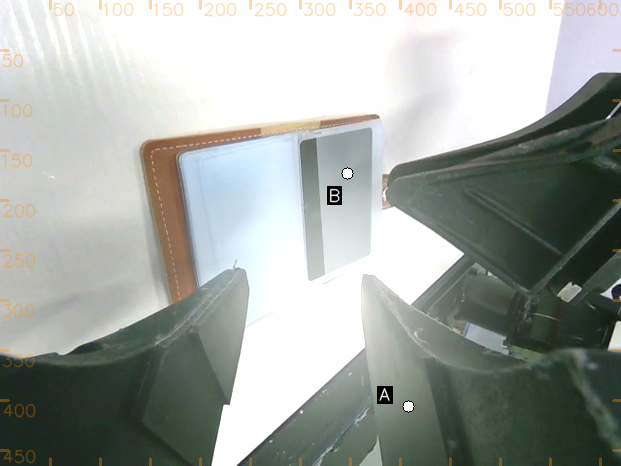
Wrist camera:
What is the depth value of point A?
About 68 millimeters.

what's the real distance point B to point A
About 182 millimeters.

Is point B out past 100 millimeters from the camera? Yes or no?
Yes.

